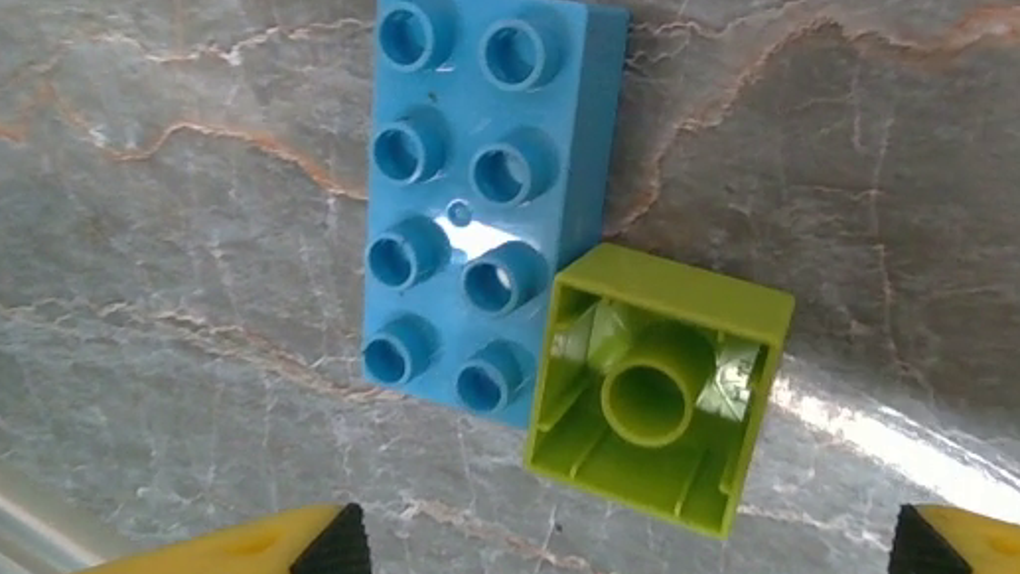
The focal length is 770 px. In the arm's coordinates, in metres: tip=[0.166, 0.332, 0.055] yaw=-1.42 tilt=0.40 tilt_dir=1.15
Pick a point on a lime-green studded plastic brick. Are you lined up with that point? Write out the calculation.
Lime-green studded plastic brick: at (663, 350)
Going straight down, the gripper lands at: (679, 453)
Offset right in the picture ≈ -0.003 m
Offset up in the picture ≈ 0.017 m
Picture right, in the arm's axes = (cos(yaw), sin(yaw)) = (cos(-1.42), sin(-1.42)) = (0.150, -0.989)
Picture up, in the arm's axes = (-sin(yaw), cos(yaw)) = (0.989, 0.150)
Move = offset right × picture right + offset up × picture up = -0.003 × (0.150, -0.989) + 0.017 × (0.989, 0.150) = (0.016, 0.006) m
New position = tip + move = (0.166, 0.332) + (0.016, 0.006) = (0.182, 0.338) m
Length of the move = √(0.016² + 0.006²) = 0.017 m
Lined up (within 0.02 m)? 0.017 < 0.02, so yes
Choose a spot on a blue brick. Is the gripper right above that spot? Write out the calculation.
Blue brick: at (496, 83)
Going straight down, the gripper lands at: (679, 453)
Offset right in the picture ≈ -0.023 m
Offset up in the picture ≈ 0.053 m
Picture right, in the arm's axes = (cos(yaw), sin(yaw)) = (cos(-1.42), sin(-1.42)) = (0.150, -0.989)
Picture up, in the arm's axes = (-sin(yaw), cos(yaw)) = (0.989, 0.150)
Move = offset right × picture right + offset up × picture up = -0.023 × (0.150, -0.989) + 0.053 × (0.989, 0.150) = (0.049, 0.031) m
New position = tip + move = (0.166, 0.332) + (0.049, 0.031) = (0.215, 0.363) m
Length of the move = √(0.049² + 0.031²) = 0.058 m
Lined up (within 0.02 m)? 0.058 ≥ 0.02, so no
